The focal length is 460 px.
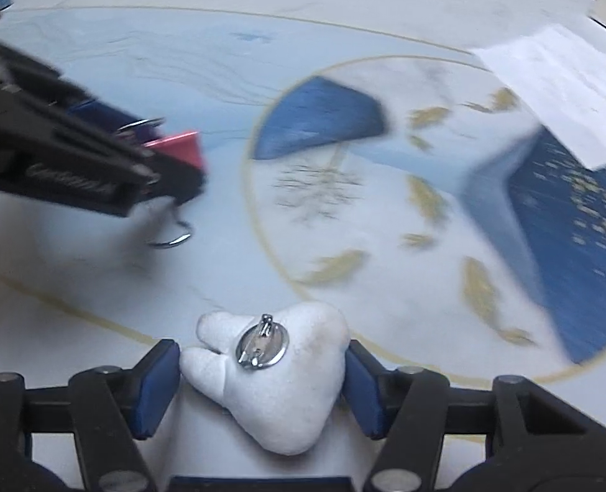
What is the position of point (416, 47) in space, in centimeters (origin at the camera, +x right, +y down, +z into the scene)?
(9.0, -15.3, 33.1)

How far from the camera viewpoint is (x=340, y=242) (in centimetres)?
21.4

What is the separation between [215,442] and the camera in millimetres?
156

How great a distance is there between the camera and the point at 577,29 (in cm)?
39.2

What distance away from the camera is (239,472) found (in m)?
0.150

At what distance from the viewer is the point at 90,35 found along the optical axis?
34.5 cm

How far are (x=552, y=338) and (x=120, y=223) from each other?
0.213 metres

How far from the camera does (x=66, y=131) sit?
13.4 centimetres

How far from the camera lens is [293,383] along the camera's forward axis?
0.405ft

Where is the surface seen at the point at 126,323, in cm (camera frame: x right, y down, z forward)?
(-7.4, 3.3, 18.5)

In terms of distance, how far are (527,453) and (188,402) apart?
135 mm

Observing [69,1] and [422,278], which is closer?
[422,278]

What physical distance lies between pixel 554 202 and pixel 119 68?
1.006 feet

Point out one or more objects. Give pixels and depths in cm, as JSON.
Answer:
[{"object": "white tooth-shaped plush brooch", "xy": [278, 388], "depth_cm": 12.3}]

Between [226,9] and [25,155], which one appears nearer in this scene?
[25,155]

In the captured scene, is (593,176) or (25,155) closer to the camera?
(25,155)

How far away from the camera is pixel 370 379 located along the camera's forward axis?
0.108m

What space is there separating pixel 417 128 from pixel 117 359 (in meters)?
0.208
